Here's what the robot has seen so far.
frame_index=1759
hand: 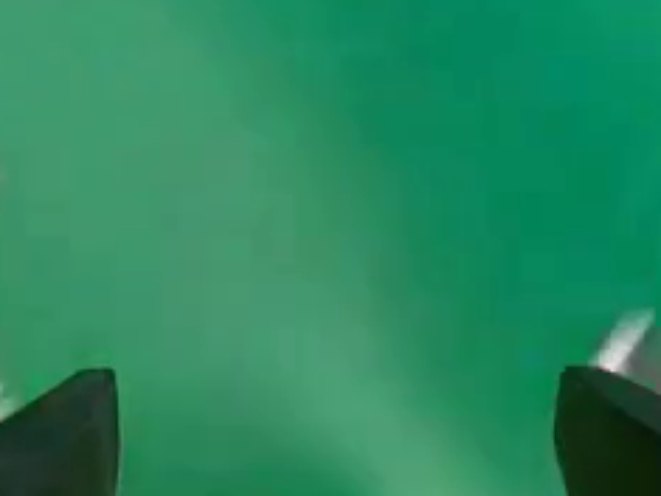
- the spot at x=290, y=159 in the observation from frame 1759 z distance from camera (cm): 33
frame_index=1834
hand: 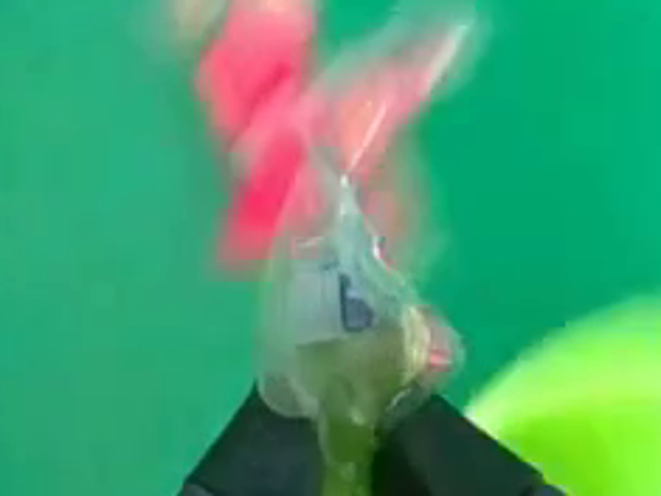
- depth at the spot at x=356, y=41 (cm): 35
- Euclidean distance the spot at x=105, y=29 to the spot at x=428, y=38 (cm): 13
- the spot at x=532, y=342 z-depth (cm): 32
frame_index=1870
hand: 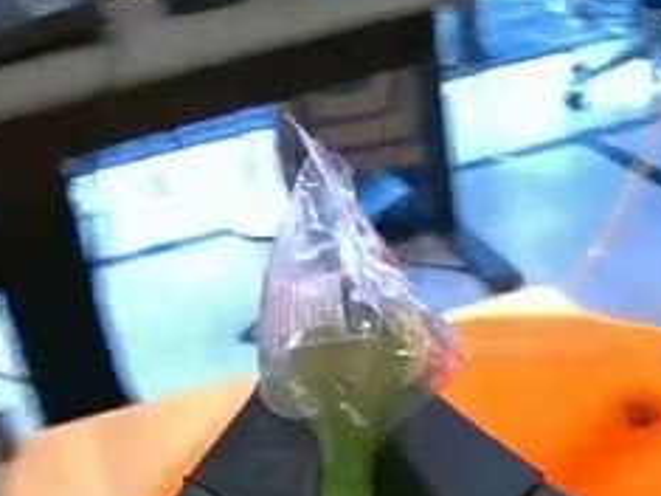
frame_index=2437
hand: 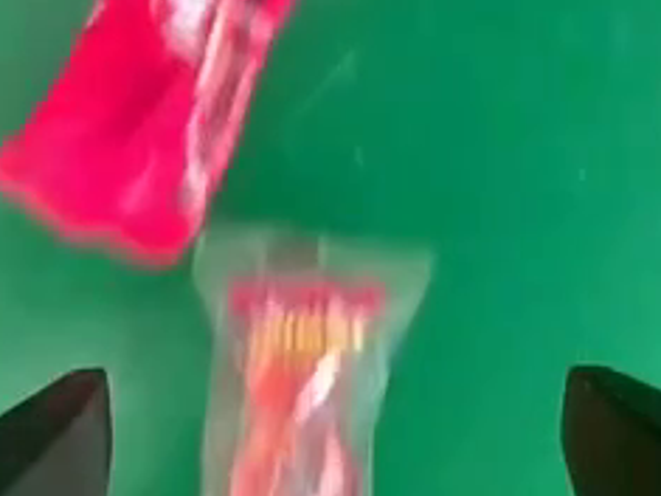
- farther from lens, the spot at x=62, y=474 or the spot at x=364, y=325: spot at x=364, y=325
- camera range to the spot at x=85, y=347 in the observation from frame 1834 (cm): 33
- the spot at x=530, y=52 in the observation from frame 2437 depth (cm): 16
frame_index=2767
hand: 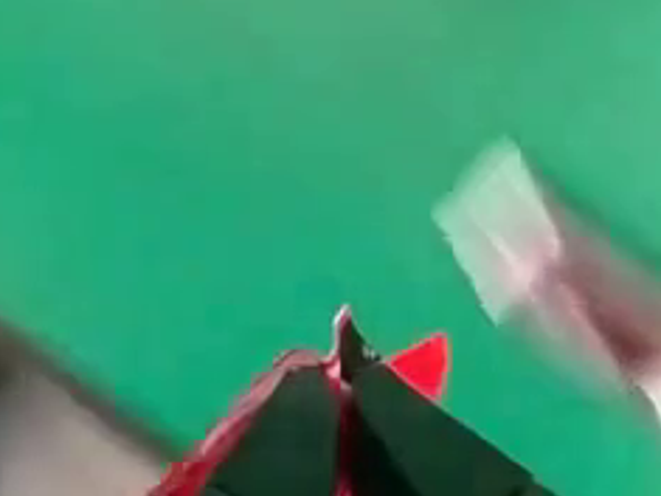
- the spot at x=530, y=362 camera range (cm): 26
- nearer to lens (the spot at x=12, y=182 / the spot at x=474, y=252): spot at x=474, y=252
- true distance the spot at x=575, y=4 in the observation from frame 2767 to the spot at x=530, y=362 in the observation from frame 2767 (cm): 10
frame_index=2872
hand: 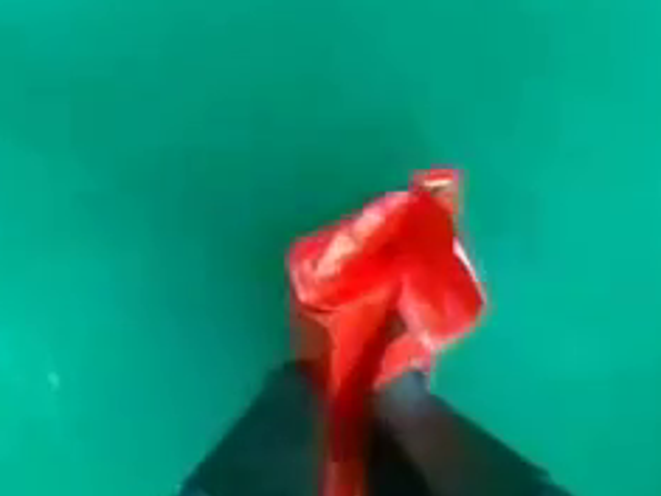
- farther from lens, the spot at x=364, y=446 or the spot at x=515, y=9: spot at x=515, y=9
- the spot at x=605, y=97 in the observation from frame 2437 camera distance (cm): 17
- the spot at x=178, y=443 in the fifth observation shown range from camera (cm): 32
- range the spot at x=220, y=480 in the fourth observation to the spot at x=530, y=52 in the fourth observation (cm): 10
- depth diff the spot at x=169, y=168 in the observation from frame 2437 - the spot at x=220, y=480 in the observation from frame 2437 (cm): -3
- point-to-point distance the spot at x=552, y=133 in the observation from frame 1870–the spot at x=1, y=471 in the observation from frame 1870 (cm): 280
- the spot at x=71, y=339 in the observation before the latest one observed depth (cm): 32
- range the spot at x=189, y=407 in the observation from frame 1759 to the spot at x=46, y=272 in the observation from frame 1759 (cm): 7
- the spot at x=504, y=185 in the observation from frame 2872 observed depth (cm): 13
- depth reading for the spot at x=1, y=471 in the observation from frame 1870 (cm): 44
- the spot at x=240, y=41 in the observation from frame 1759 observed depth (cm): 34
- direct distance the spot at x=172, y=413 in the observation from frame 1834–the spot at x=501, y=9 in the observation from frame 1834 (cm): 20
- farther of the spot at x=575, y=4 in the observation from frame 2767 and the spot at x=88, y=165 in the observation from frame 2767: spot at x=88, y=165 in the observation from frame 2767
